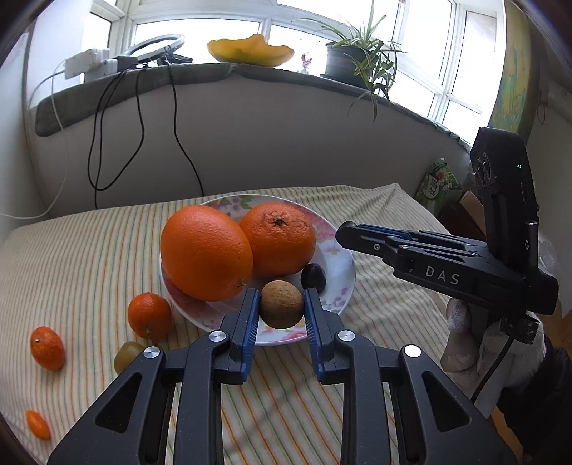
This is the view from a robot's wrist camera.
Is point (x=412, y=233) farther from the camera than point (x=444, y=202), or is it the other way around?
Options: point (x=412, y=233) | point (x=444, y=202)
point (x=444, y=202)
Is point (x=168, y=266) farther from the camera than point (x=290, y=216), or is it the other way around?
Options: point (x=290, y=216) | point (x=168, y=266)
point (x=290, y=216)
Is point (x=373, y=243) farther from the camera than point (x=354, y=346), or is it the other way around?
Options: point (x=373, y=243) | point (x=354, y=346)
point (x=373, y=243)
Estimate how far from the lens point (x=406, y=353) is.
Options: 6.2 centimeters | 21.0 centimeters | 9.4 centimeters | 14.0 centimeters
6.2 centimeters
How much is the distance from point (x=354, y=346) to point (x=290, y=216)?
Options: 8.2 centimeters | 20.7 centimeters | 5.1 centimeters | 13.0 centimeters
13.0 centimeters
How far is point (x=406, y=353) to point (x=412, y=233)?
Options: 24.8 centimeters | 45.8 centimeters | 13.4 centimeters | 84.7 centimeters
13.4 centimeters
